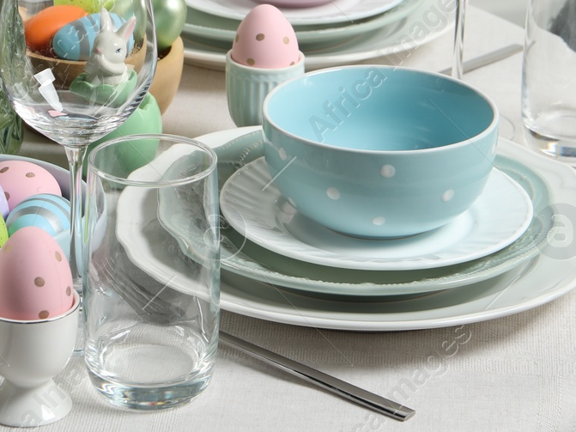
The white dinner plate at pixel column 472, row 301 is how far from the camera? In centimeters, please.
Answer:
Approximately 107.8 cm.
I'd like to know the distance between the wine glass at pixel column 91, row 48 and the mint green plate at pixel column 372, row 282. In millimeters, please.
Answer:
Approximately 202 mm.
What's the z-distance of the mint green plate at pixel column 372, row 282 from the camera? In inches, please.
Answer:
Approximately 42.3 in.
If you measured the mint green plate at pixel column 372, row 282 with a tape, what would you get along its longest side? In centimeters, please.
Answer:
Approximately 20.8 cm.
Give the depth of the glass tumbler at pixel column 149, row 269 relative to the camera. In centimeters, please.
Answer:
Approximately 101.4 cm.
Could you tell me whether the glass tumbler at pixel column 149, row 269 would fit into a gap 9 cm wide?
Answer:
Yes.
